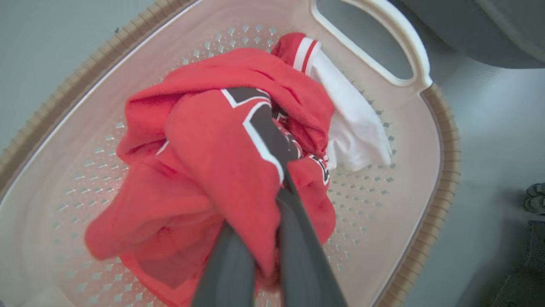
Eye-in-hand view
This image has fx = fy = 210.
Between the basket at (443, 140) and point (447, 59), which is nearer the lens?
The basket at (443, 140).
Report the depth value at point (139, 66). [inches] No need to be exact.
6 inches or so.
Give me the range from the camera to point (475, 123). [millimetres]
Point (475, 123) sits about 332 millimetres away.
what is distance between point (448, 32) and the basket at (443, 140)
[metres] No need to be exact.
0.25 metres
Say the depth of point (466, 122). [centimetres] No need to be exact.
I'd say 33 centimetres.
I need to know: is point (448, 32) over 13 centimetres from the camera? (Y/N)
Y
